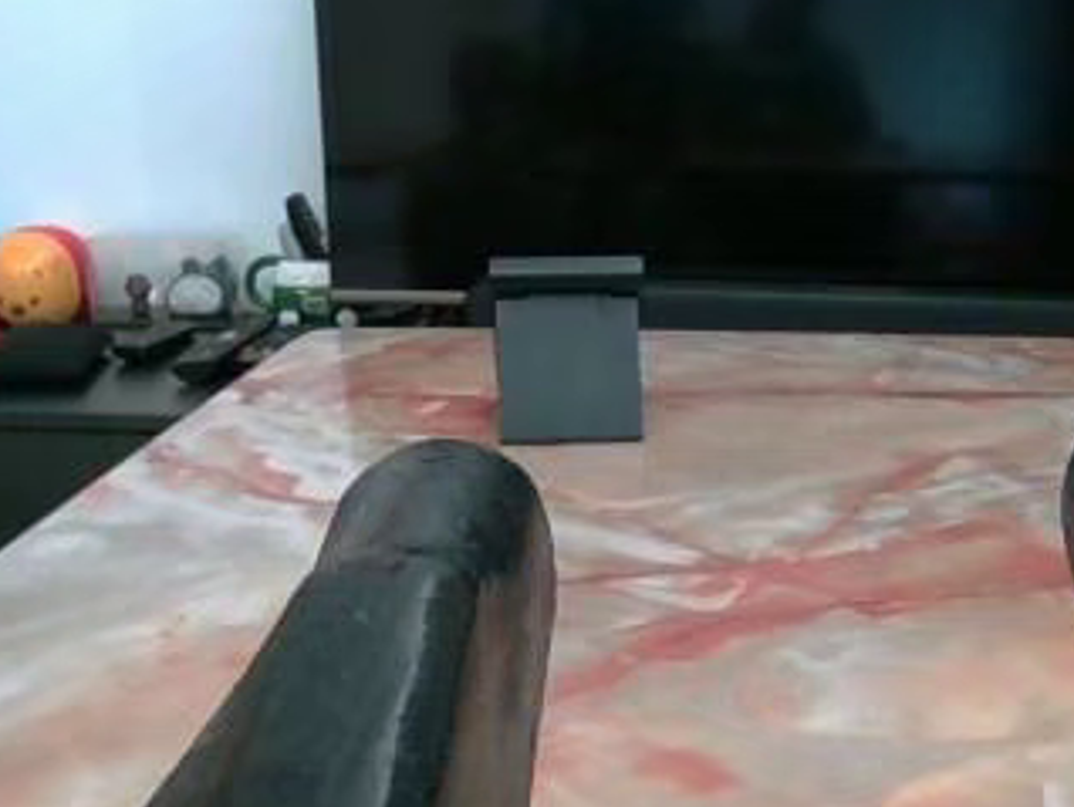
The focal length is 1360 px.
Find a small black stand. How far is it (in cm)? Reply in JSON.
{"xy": [569, 342], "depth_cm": 61.9}
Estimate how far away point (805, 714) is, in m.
0.376
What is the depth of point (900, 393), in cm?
70.3
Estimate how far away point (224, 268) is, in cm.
159.6
